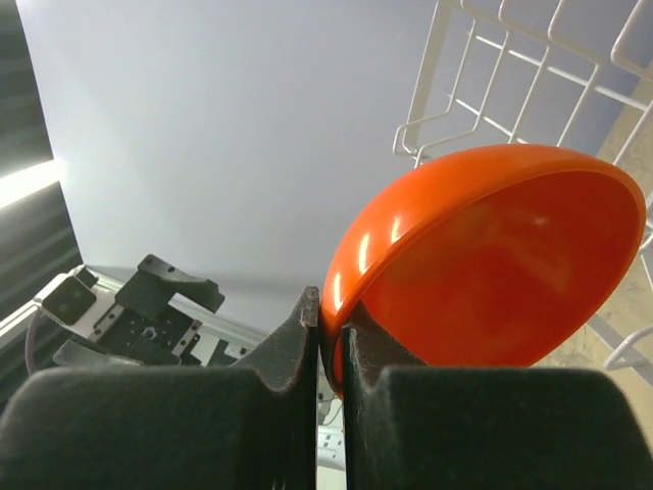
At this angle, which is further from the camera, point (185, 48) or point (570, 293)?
point (185, 48)

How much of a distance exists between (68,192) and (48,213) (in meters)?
1.57

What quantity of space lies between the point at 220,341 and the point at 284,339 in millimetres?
860

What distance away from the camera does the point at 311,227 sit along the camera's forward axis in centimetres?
70.3

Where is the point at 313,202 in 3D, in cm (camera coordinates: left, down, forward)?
(3.3, -8.0, 67.5)

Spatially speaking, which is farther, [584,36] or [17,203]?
[17,203]

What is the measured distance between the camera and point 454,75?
0.50m

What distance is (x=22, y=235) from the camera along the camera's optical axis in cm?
200.3

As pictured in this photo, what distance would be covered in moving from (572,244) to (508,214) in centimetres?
2.5

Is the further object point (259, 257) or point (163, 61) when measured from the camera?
point (259, 257)

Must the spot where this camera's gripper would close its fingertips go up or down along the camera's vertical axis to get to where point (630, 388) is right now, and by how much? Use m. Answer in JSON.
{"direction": "down", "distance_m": 0.079}

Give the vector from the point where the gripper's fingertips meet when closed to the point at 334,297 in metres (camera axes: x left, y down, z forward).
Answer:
(-0.001, -0.003, -0.039)

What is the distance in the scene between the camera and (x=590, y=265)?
14.9 cm

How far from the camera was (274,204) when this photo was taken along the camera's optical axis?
70.5 cm

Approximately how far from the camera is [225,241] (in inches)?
31.23

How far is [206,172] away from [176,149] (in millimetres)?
67

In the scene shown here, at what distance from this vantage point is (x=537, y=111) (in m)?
0.49

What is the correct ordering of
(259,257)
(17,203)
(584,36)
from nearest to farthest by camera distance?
(584,36) < (259,257) < (17,203)

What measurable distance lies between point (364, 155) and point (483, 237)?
1.497 feet

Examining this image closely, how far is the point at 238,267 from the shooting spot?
821 mm

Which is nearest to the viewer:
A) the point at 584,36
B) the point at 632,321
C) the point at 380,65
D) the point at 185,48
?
the point at 632,321

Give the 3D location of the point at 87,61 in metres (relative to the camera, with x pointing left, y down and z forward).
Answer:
(0.421, -0.322, 0.676)

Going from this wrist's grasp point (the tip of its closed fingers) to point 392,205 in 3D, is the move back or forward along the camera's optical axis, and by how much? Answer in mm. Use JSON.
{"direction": "back", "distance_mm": 41}

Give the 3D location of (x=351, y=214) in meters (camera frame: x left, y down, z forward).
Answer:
(-0.030, -0.059, 0.663)

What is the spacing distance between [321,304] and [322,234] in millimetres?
585

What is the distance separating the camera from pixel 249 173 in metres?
0.69

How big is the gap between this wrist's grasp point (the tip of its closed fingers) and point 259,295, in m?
0.72
